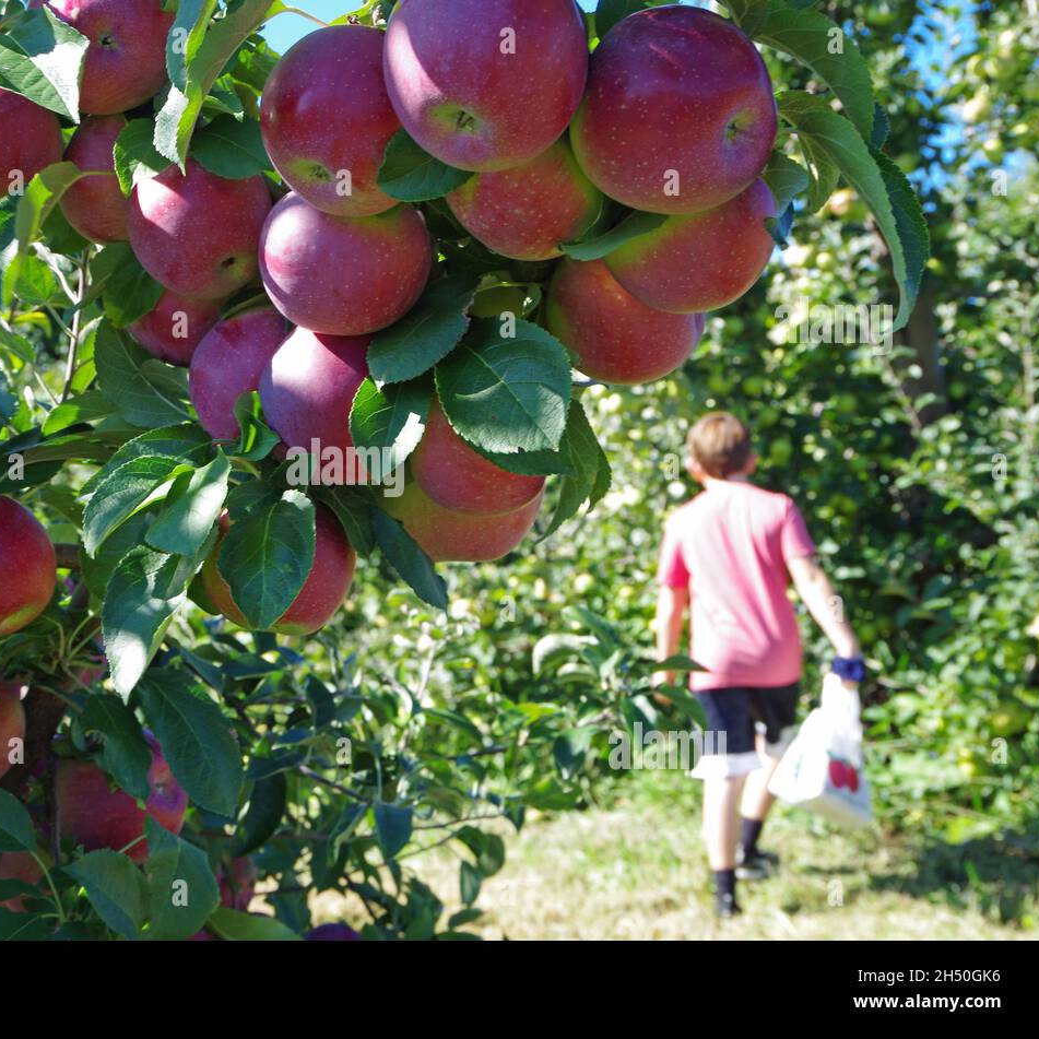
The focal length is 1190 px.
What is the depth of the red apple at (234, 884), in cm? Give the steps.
Edge pixels: (238, 857), (238, 911)
True size ≈ 6.4 cm
Apparent size = 911 − 857 = 54 px
Distance from the camera = focal length × true size ÷ apparent size = 1190 × 6.4 ÷ 54 = 141.0 cm
